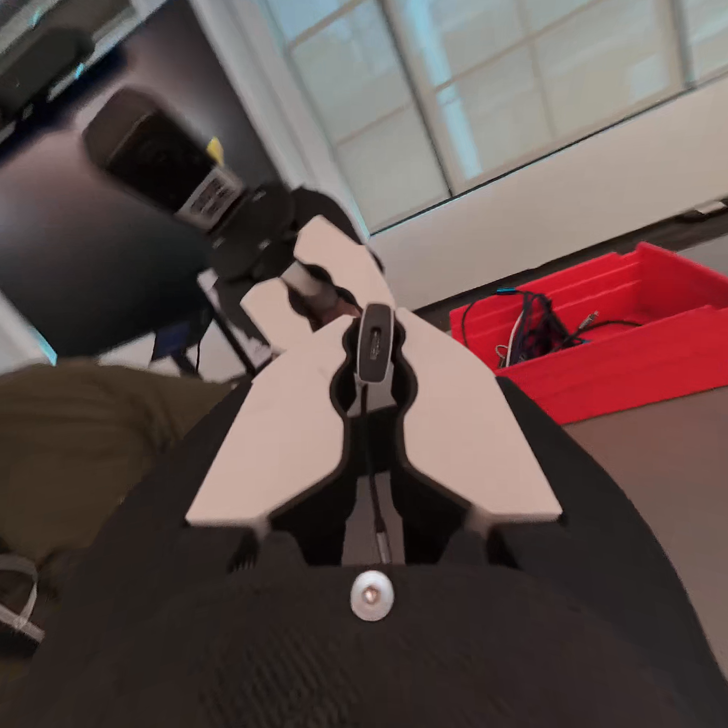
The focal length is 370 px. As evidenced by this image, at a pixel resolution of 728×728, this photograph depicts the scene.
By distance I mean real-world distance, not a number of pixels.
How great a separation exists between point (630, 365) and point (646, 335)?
0.04 m

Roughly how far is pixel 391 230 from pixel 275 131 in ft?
3.43

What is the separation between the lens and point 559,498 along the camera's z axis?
0.222 ft

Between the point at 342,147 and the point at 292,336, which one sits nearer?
the point at 292,336

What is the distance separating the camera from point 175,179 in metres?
0.19

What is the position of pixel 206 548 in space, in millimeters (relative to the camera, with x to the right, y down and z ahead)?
(-25, 29, 63)

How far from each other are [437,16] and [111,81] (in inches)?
80.33

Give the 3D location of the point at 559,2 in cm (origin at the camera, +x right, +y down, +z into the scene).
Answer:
(119.2, -221.6, 204.9)

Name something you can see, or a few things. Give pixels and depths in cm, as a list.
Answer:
- hub (372,348): 9.9 cm
- red bin (677,355): 35.1 cm

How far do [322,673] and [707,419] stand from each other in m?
0.45

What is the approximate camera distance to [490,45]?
2214mm

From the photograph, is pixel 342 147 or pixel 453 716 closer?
pixel 453 716

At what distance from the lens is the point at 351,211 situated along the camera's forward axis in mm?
2809

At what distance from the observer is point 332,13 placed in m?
2.29

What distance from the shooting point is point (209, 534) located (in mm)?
65

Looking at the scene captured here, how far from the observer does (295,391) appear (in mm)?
94

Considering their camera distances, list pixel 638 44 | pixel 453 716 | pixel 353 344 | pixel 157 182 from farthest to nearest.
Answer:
pixel 638 44 > pixel 157 182 > pixel 353 344 > pixel 453 716

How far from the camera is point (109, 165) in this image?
0.549 feet
